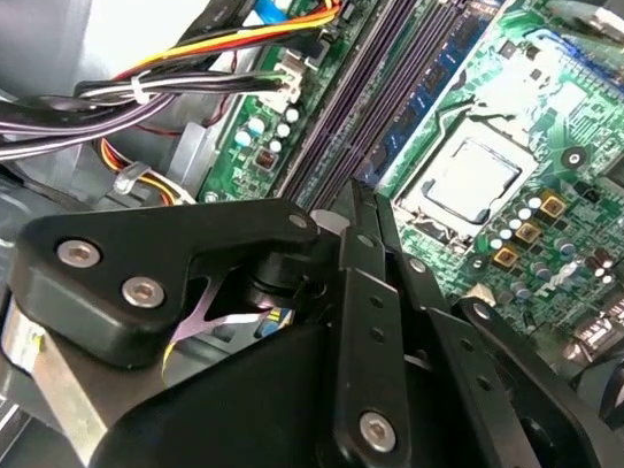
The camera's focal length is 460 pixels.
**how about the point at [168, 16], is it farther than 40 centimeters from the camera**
Nope

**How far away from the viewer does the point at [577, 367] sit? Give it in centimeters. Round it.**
25 centimeters

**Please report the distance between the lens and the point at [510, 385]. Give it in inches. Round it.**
4 inches

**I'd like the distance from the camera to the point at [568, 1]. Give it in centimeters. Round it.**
15 centimeters

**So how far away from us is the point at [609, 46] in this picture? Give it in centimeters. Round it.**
14 centimeters

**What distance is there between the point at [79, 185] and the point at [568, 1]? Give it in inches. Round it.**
8 inches

